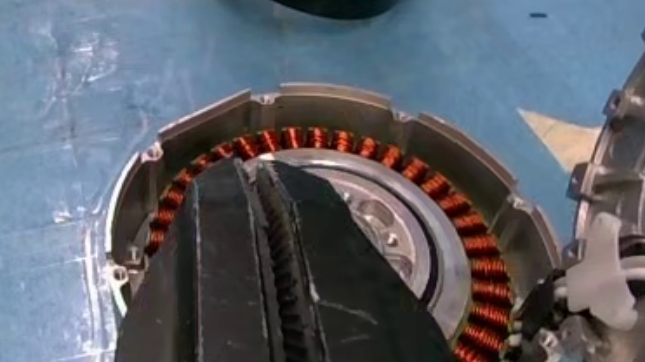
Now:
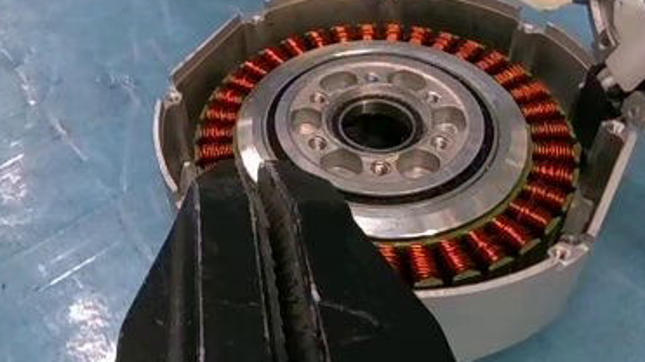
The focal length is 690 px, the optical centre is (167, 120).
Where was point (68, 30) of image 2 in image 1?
[117, 36]
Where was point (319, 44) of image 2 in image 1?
[316, 144]
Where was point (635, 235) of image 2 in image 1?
out of view
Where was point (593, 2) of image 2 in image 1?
[583, 204]
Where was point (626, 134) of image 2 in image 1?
[552, 352]
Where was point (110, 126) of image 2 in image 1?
[113, 145]
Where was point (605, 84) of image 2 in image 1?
[558, 293]
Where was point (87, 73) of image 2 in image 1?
[115, 86]
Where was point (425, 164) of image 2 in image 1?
hidden
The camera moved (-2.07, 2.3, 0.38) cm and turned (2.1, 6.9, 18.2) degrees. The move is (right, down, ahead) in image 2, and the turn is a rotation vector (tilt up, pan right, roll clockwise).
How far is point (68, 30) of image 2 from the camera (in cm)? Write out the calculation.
Match in image 1: (117, 36)
Lens distortion: small
With the camera's turn undone = (117, 36) rotated by (-2.1, -6.9, -18.2) degrees = (14, 93)
Parallax in y = 93 − 30 = 63 px
Pixels from centre = 93 − 120 = -27 px
Depth = (focal length × move down − pixels from centre × move ahead) ÷ parallax = (690 × 2.3 − (-27) × 0.38) ÷ 63 = (1587 − (-10.26)) ÷ 63 = 1597.26 ÷ 63 = 25.4 cm
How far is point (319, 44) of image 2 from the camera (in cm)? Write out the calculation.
Match in image 1: (316, 144)
Lens distortion: small
With the camera's turn undone = (316, 144) rotated by (-2.1, -6.9, -18.2) degrees = (236, 134)
Parallax in y = 134 − 44 = 90 px
Pixels from centre = 134 − 120 = 14 px
Depth = (focal length × move down − pixels from centre × move ahead) ÷ parallax = (690 × 2.3 − 14 × 0.38) ÷ 90 = (1587 − 5.32) ÷ 90 = 1581.68 ÷ 90 = 17.6 cm
